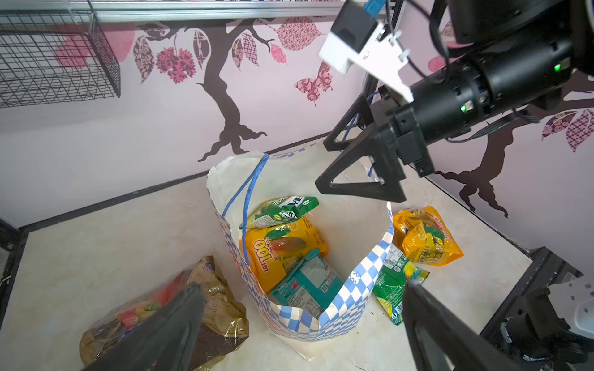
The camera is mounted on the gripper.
[INFO] Euclidean distance the bag at (x=359, y=283) to the teal packet at (x=305, y=283) (centimetres): 24.0
[INFO] farther from lens, the teal packet at (x=305, y=283) or the bag at (x=359, y=283): teal packet
[INFO] true distance the surface at (x=75, y=52) to the surface at (x=312, y=123) (centimetres): 69.5
[INFO] range to the surface at (x=312, y=123) (centimetres): 89.2
[INFO] camera depth of the surface at (x=172, y=116) (centimetres): 57.7
[INFO] the surface at (x=123, y=128) camera distance (centimetres): 52.9
